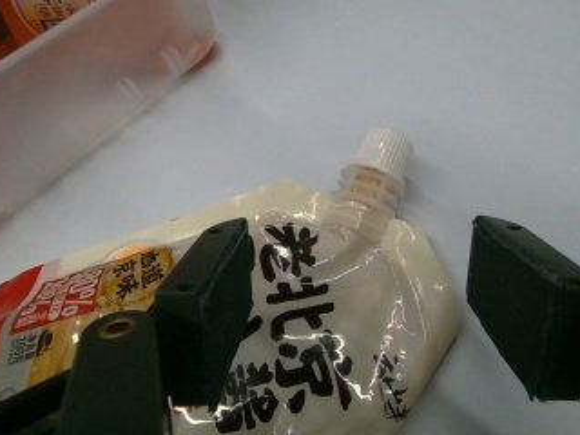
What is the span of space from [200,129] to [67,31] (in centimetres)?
5.9

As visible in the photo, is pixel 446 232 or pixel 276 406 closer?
pixel 276 406

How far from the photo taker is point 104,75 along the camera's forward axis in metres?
0.17

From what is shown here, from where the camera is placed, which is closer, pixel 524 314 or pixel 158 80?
pixel 524 314

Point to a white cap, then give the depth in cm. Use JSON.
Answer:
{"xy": [386, 151], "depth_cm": 12.3}

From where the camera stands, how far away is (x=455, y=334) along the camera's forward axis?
10.8 cm

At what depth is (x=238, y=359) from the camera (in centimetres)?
10.4

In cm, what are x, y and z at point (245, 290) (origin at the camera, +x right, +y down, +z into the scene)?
(-1.1, 1.8, 10.0)

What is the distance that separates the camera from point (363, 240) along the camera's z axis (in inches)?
4.65

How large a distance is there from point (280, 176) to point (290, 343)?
0.07 meters

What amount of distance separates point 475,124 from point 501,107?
13 mm

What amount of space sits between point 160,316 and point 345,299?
5.6cm

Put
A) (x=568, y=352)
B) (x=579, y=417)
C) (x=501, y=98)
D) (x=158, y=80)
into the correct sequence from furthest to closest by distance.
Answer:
(x=158, y=80), (x=501, y=98), (x=579, y=417), (x=568, y=352)

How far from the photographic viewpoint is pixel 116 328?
6.7 centimetres

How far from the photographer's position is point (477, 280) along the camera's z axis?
0.304 ft

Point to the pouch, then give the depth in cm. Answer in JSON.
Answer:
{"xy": [305, 345], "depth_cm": 10.3}

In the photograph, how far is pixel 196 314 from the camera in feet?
0.22

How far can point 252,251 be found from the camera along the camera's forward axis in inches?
4.92

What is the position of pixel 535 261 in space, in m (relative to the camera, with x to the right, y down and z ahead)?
(0.044, 0.008, 0.067)
